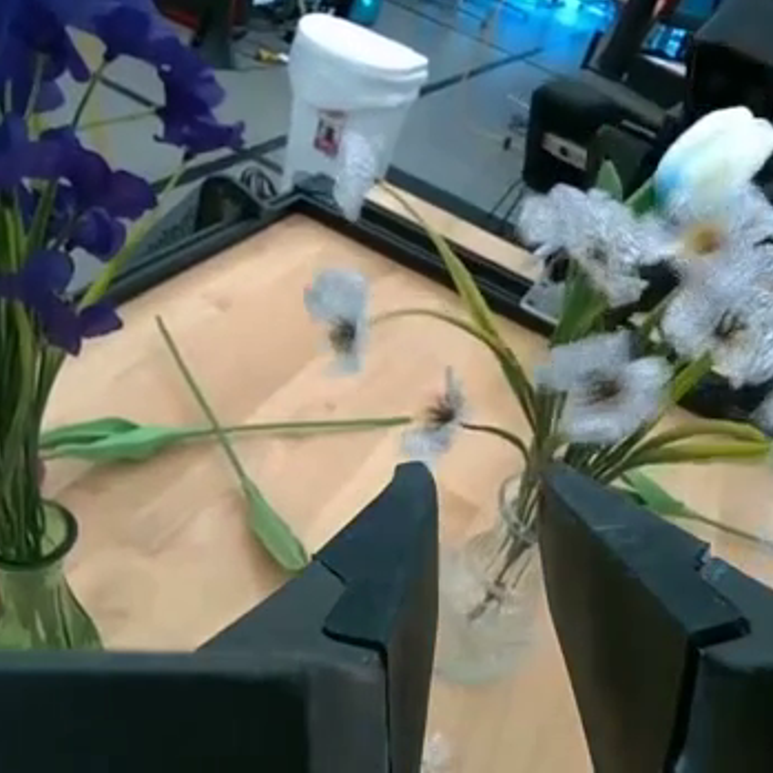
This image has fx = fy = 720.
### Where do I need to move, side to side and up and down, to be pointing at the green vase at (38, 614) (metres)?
0.17 meters left, 0.14 meters down.

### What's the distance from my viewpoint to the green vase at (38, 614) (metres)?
0.31 meters.

